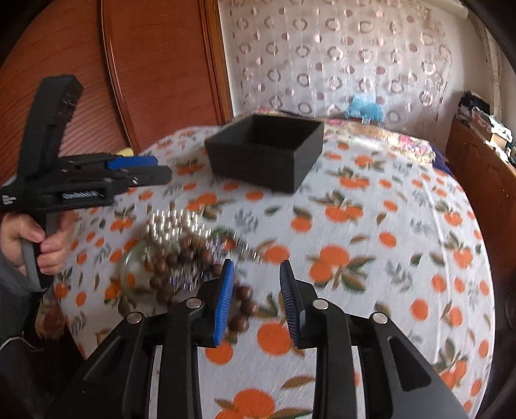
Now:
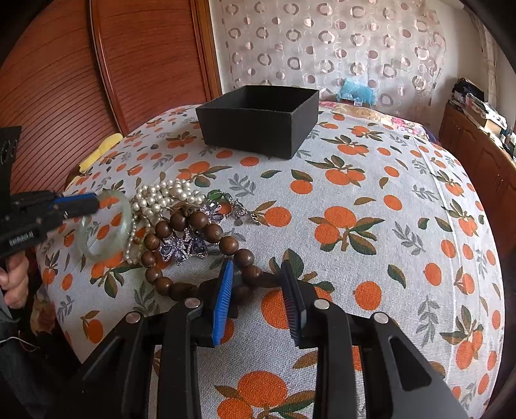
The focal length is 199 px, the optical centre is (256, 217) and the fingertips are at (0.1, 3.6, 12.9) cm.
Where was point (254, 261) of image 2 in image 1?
[253, 296]
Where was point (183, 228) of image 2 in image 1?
[191, 262]
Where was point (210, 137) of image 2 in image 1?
[217, 169]
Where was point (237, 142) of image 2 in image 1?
[243, 175]
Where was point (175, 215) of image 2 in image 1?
[184, 251]
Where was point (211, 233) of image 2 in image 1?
[216, 270]
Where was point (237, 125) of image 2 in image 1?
[243, 161]
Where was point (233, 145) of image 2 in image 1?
[239, 177]
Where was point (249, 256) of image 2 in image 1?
[248, 291]
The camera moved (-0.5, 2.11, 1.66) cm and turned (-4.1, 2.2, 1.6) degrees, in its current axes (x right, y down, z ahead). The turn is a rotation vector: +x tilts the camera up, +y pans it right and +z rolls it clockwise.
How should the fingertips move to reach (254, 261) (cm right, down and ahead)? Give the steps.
Same point in image 1: (253, 296)
Lens distortion: too large to triangulate
Depth by eye ≈ 13.8 cm
Right of the camera = (x - centre x) * depth / focal length = (254 - 256) * 13.8 / 199 = -0.1 cm
Down from the camera = (y - centre y) * depth / focal length = (261 - 217) * 13.8 / 199 = 3.1 cm
From the fingertips = (right, down, depth) - fingertips = (-0.1, 3.1, 13.8) - (0.1, 3.6, 12.9) = (-0.2, -0.5, 0.9) cm
Between the fingers? maybe
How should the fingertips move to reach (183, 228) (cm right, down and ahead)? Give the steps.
Same point in image 1: (191, 262)
Lens distortion: too large to triangulate
Depth by eye ≈ 13.7 cm
Right of the camera ≈ -5.3 cm
Down from the camera ≈ 0.8 cm
From the fingertips = (right, down, depth) - fingertips = (-5.3, 0.8, 13.7) - (0.1, 3.6, 12.9) = (-5.4, -2.8, 0.8) cm
Between the fingers? no
